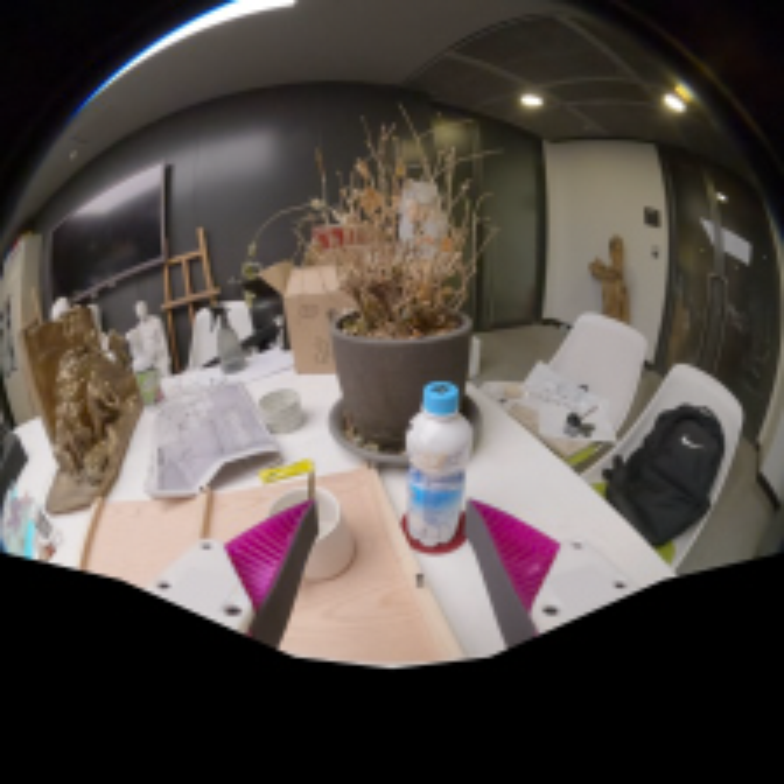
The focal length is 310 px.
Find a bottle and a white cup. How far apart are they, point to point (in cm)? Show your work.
Bottle: pixel (439, 442), depth ≈ 27.0 cm
White cup: pixel (330, 554), depth ≈ 28.3 cm
Gap in the image plane ≈ 16.4 cm
Depth gap = 28.3 − 27.0 = 1.3 cm
Straight-line distance = √(gap in the image plane² + depth gap²) = √(16.4² + 1.3²) = 16.5 cm
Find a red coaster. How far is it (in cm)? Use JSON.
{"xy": [442, 551], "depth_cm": 33.3}
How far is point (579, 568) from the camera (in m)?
0.075
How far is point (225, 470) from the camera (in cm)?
46.5
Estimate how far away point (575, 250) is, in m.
2.957
